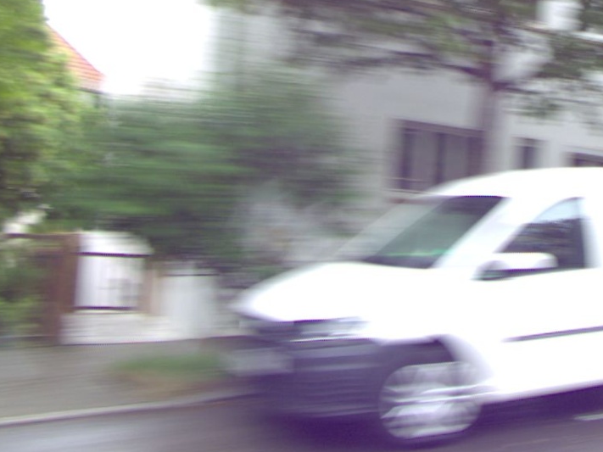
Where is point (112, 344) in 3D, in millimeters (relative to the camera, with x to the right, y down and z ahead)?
(-2199, 1358, 10507)

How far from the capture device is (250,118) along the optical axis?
701 centimetres

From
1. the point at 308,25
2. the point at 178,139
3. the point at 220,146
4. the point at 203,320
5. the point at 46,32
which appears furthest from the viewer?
the point at 46,32

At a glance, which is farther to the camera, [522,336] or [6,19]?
[6,19]

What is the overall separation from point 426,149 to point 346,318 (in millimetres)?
9886

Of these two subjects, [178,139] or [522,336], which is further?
[178,139]

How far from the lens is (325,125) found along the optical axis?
23.8ft

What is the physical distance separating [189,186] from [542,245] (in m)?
2.85

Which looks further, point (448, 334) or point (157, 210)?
point (157, 210)

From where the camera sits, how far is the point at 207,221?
23.1 ft

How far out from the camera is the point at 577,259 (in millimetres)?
5725

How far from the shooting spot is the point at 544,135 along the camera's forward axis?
43.2 feet

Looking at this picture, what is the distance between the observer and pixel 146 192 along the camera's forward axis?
6.68 m

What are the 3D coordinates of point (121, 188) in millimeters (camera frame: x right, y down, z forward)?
(-1342, -279, 6664)

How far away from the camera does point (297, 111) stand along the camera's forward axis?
23.9 ft

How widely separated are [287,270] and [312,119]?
4.14 ft

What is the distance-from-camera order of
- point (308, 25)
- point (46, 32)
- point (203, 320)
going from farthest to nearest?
1. point (46, 32)
2. point (203, 320)
3. point (308, 25)

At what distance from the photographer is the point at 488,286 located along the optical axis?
213 inches

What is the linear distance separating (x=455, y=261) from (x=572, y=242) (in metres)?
1.03

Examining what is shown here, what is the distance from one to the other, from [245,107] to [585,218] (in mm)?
2913

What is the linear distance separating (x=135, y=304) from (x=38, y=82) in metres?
15.9

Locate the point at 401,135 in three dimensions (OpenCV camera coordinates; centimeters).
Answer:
(186, -161, 1524)

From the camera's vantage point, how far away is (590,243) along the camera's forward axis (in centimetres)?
583
